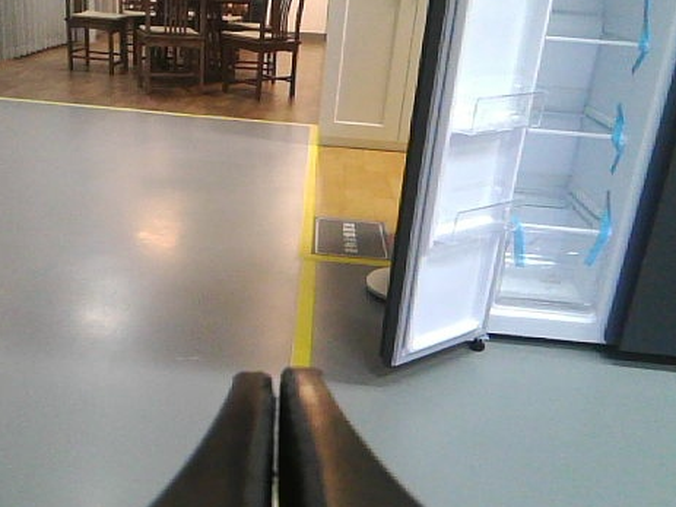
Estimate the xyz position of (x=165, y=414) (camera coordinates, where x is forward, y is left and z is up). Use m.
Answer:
(1.652, 0.400, -0.374)

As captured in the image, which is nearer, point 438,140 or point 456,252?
point 438,140

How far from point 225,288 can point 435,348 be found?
0.74 meters

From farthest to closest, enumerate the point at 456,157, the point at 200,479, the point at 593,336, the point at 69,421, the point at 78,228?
the point at 78,228 → the point at 593,336 → the point at 456,157 → the point at 69,421 → the point at 200,479

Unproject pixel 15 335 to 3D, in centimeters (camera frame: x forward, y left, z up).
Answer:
(190.8, 87.8, -22.4)

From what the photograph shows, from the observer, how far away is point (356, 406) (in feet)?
5.80

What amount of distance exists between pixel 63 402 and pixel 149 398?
0.650 ft

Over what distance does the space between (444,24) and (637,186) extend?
0.78 m

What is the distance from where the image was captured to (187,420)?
5.390 ft

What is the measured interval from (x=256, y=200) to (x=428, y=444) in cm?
177.6

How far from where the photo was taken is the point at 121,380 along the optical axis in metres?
1.76

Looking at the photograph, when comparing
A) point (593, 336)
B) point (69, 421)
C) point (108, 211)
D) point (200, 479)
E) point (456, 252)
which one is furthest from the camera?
point (108, 211)

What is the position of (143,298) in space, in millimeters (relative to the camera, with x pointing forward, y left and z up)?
(2191, 600, -141)

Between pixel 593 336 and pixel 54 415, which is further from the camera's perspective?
pixel 593 336

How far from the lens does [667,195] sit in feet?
6.38

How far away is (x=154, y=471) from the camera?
1466 millimetres

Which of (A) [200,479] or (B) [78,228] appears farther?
(B) [78,228]

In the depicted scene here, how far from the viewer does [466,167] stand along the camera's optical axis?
176.4 centimetres

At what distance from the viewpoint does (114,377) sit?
1.77 meters

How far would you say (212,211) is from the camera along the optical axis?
3.02m

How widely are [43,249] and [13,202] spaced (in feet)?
1.80

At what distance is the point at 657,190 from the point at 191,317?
131.1cm

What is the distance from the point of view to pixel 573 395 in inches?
76.23
